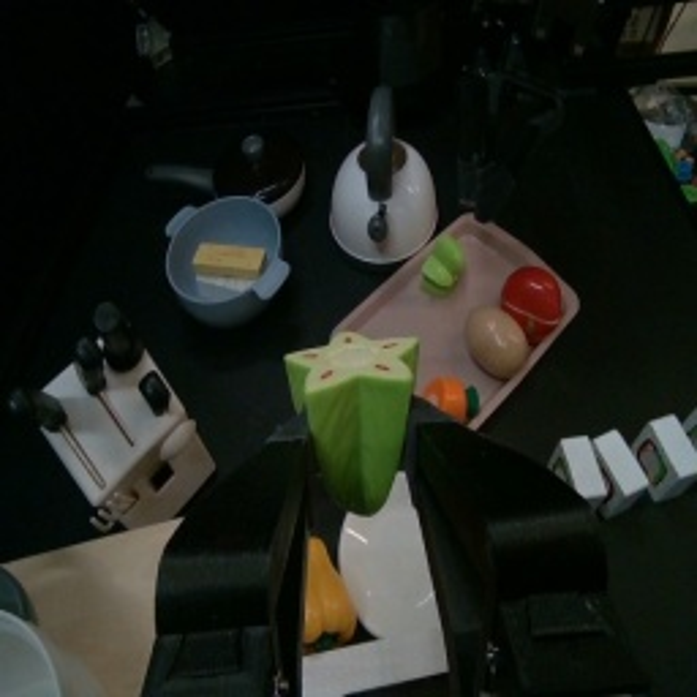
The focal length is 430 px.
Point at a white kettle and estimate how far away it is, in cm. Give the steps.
Pixel: (382, 197)
Endpoints: (338, 175), (428, 175)
Size in the image = 428 - 338 = 90 px
Real size ≈ 9.8 cm
Depth = focal length × real size / size in the image = 430 × 9.8 / 90 = 46.8 cm
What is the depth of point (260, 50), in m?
0.707
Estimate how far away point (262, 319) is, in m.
0.451
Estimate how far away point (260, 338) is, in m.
0.440
